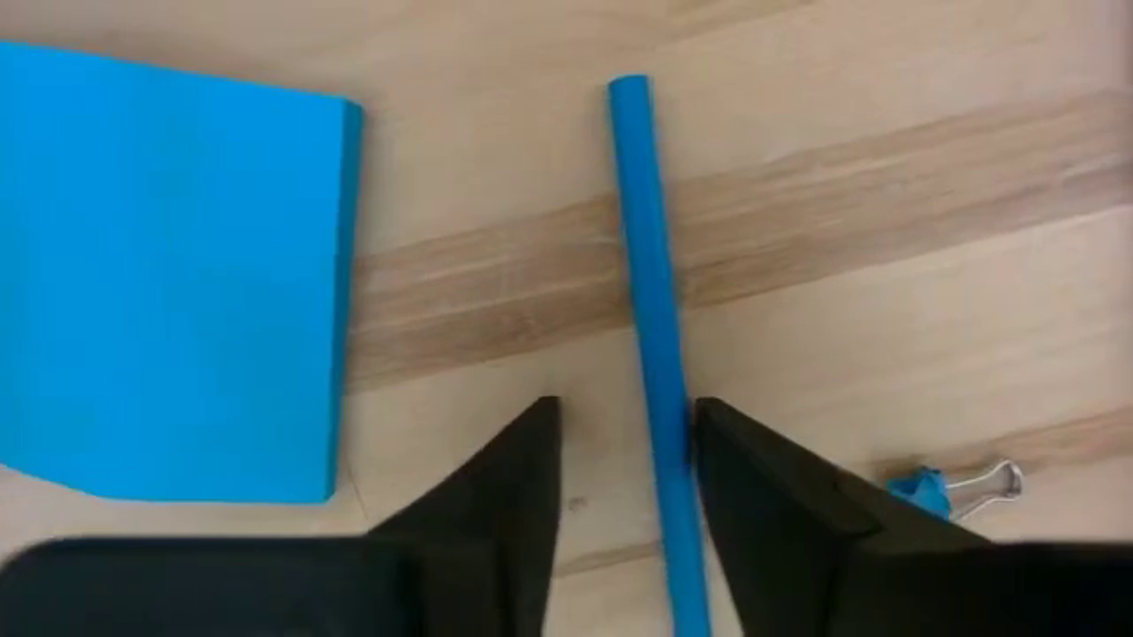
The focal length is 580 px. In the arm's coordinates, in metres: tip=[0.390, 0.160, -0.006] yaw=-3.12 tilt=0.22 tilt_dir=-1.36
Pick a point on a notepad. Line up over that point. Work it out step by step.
Notepad: pixel (169, 266)
Spot straight below the gripper: (625, 418)
Offset right in the image ≈ -0.079 m
Offset up in the image ≈ 0.029 m
Image right, in the arm's axes = (cos(yaw), sin(yaw)) = (cos(-3.12), sin(-3.12)) = (-1.000, -0.022)
Image up, in the arm's axes = (-sin(yaw), cos(yaw)) = (0.022, -1.000)
Move = offset right * image right + offset up * image up = -0.079 * (-1.000, -0.022) + 0.029 * (0.022, -1.000) = (0.080, -0.027) m
New position = tip + move = (0.390, 0.160) + (0.080, -0.027) = (0.470, 0.133) m
Length of the move = sqrt(0.080^2 + (-0.027)^2) = 0.084 m
Lined up before moving (within 0.02 m)? 0.084 >= 0.02, so no
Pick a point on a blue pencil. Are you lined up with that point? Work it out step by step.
Blue pencil: pixel (654, 319)
Spot straight below the gripper: (625, 418)
Offset right in the image ≈ 0.004 m
Offset up in the image ≈ 0.020 m
Image right, in the arm's axes = (cos(yaw), sin(yaw)) = (cos(-3.12), sin(-3.12)) = (-1.000, -0.022)
Image up, in the arm's axes = (-sin(yaw), cos(yaw)) = (0.022, -1.000)
Move = offset right * image right + offset up * image up = 0.004 * (-1.000, -0.022) + 0.020 * (0.022, -1.000) = (-0.004, -0.020) m
New position = tip + move = (0.390, 0.160) + (-0.004, -0.020) = (0.386, 0.140) m
Length of the move = sqrt((-0.004)^2 + (-0.020)^2) = 0.02040 m
Lined up (within 0.02 m)? 0.02040 >= 0.02, so no
